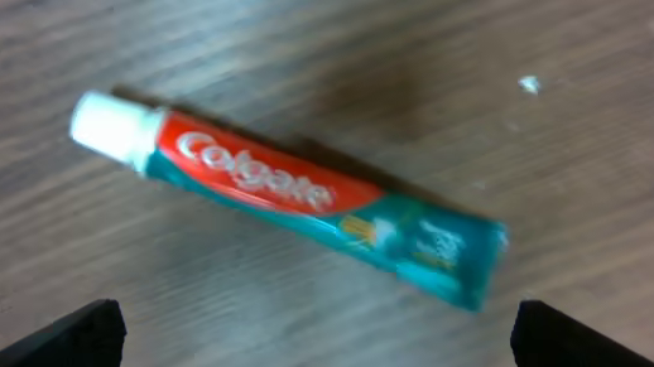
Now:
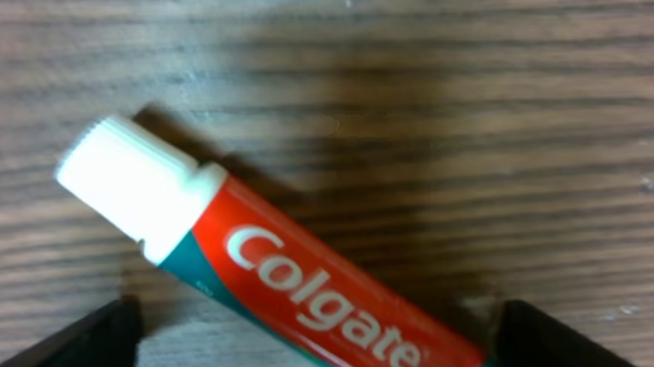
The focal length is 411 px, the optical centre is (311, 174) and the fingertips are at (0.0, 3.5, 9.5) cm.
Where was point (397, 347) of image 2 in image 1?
[309, 189]
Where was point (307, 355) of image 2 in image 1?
[251, 208]
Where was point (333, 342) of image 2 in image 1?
[265, 193]
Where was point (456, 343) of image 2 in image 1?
[355, 183]
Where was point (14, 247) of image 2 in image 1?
[63, 202]
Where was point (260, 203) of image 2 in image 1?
[196, 120]
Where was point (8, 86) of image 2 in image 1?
[27, 98]
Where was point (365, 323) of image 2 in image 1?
[280, 176]
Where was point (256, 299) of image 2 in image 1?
[204, 174]
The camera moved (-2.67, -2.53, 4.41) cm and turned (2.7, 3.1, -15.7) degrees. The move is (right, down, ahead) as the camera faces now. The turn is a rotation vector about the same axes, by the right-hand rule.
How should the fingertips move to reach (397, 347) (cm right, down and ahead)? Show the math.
Match in image 1: (309, 189)
Lens distortion: small
Corrected for the turn = (309, 189) rotated by (-2.7, -3.1, 15.7) degrees = (280, 204)
Parallax in y = 204 − 347 = -143 px
Pixels from centre = 204 − 174 = 30 px
Depth = (focal length × move down − pixels from centre × move ahead) ÷ parallax = (411 × (-2.53) − 30 × 4.41) ÷ (-143) = (-1039.83 − 132.3) ÷ (-143) = -1172.13 ÷ (-143) = 8.2 cm
Right of the camera = (x − centre x) × depth ÷ focal length = (397 − 311) × 8.2 ÷ 411 = 1.7 cm
Down from the camera = (y − centre y) × depth ÷ focal length = (347 − 174) × 8.2 ÷ 411 = 3.5 cm
From the fingertips = (right, down, depth) − fingertips = (1.7, 3.5, 8.2) − (0.0, 3.5, 9.5) = (1.7, 0.0, -1.3) cm
If I closed now, would that point be between the fingertips? yes
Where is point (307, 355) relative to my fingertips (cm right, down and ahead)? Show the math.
Match in image 1: (251, 208)
Lens distortion: small
Corrected for the turn = (251, 208) rotated by (-2.7, -3.1, 15.7) degrees = (218, 207)
Parallax in y = 207 − 355 = -148 px
Pixels from centre = 207 − 174 = 33 px
Depth = (focal length × move down − pixels from centre × move ahead) ÷ parallax = (411 × (-2.53) − 33 × 4.41) ÷ (-148) = (-1039.83 − 145.53) ÷ (-148) = -1185.36 ÷ (-148) = 8.0 cm
Right of the camera = (x − centre x) × depth ÷ focal length = (307 − 311) × 8.0 ÷ 411 = -0.1 cm
Down from the camera = (y − centre y) × depth ÷ focal length = (355 − 174) × 8.0 ÷ 411 = 3.5 cm
From the fingertips = (right, down, depth) − fingertips = (-0.1, 3.5, 8.0) − (0.0, 3.5, 9.5) = (-0.1, 0.0, -1.5) cm
If I closed now, would that point be between the fingertips? yes
